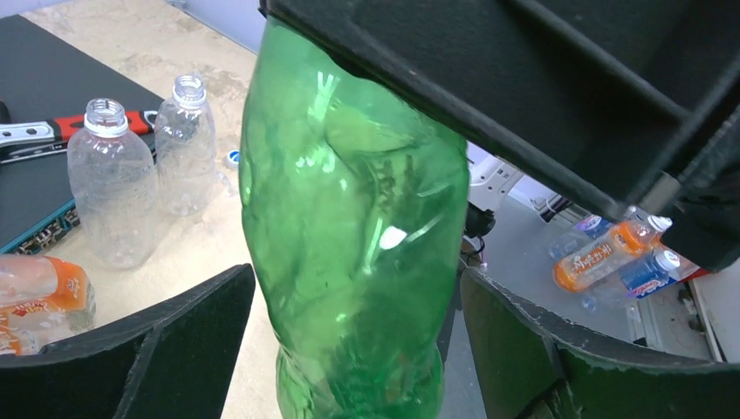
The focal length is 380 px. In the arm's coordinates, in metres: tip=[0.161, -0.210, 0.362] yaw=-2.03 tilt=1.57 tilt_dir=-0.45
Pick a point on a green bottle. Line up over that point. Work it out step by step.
Green bottle: pixel (352, 169)
Spot straight below the gripper: below the image
Error right in the image ≈ -0.025 m
Error up in the image ≈ -0.021 m (measured in the arm's xy plane; from this camera angle, the point appears above the landing spot)
Image right, in the arm's axes = (cos(yaw), sin(yaw)) = (cos(-2.03), sin(-2.03)) = (-0.443, -0.896)
Image up, in the arm's axes = (-sin(yaw), cos(yaw)) = (0.896, -0.443)
Move = error right * image right + error up * image up = -0.025 * (-0.443, -0.896) + (-0.021) * (0.896, -0.443) = (-0.008, 0.032) m
Goal = tip + move = (0.161, -0.210) + (-0.008, 0.032) = (0.153, -0.178) m
Distance to move = sqrt((-0.008)^2 + 0.032^2) = 0.033 m
Lined up already (within 0.02 m)? 0.033 >= 0.02, so no
